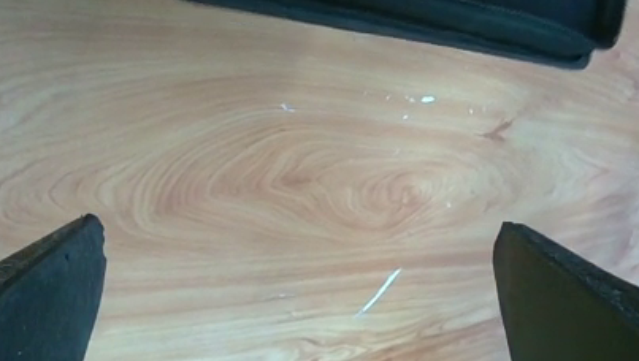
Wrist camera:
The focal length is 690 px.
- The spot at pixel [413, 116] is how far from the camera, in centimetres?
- 28.2 cm
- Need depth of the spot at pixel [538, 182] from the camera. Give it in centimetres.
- 41.2 cm
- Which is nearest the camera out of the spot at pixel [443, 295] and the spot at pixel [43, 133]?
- the spot at pixel [43, 133]
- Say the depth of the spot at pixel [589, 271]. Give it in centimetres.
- 11.3 cm
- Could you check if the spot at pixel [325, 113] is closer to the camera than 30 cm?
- yes
